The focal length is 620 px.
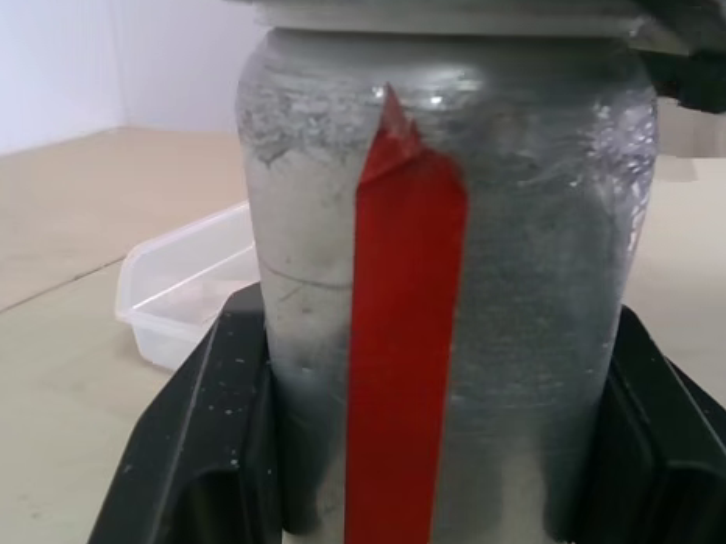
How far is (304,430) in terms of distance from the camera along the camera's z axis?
2.68 inches

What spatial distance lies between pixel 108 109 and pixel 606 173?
83.5cm

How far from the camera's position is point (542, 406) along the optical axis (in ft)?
0.201

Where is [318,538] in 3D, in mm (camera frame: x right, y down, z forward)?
(-5, 32, 73)

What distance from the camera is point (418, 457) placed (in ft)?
0.205

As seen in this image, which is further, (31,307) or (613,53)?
(31,307)

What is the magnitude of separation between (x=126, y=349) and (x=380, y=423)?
0.730ft

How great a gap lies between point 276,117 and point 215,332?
29mm

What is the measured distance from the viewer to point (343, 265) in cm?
5.8

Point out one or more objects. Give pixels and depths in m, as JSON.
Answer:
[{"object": "jar", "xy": [437, 334], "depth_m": 0.057}, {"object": "box", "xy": [190, 286], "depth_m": 0.278}]

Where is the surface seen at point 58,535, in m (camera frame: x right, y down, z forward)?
(-0.083, 0.072, 0.166)

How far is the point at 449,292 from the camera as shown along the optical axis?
0.056m

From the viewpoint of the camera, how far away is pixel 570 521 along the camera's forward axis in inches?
2.90

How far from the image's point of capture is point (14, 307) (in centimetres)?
30.3

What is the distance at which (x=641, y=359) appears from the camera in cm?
7.1

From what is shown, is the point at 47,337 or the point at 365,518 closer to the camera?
the point at 365,518

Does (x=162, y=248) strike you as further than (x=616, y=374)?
Yes
